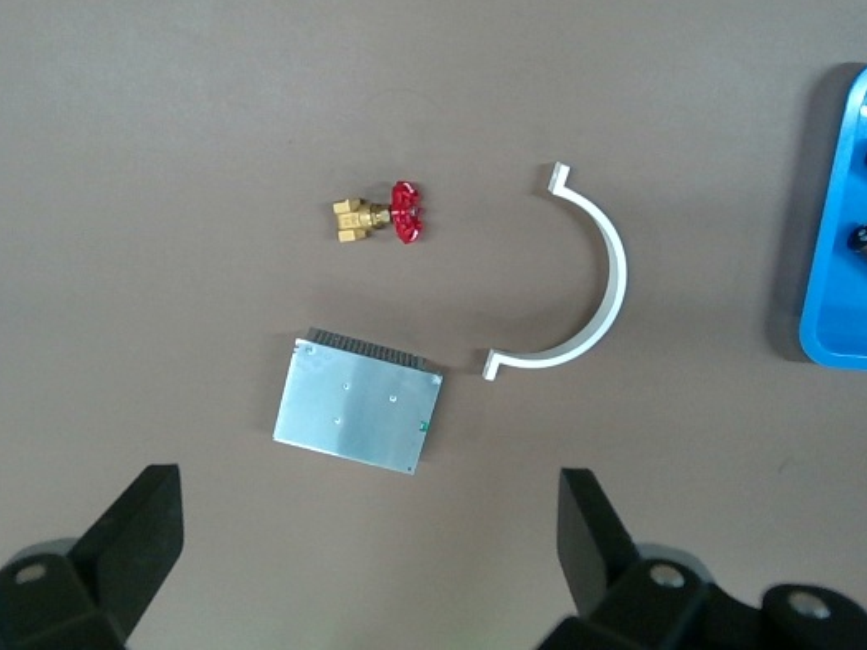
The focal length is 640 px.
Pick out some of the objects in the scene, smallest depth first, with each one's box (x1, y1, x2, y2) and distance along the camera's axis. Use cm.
1. brass valve: [332, 181, 423, 244]; 53.7 cm
2. silver metal power supply: [274, 328, 443, 475]; 55.4 cm

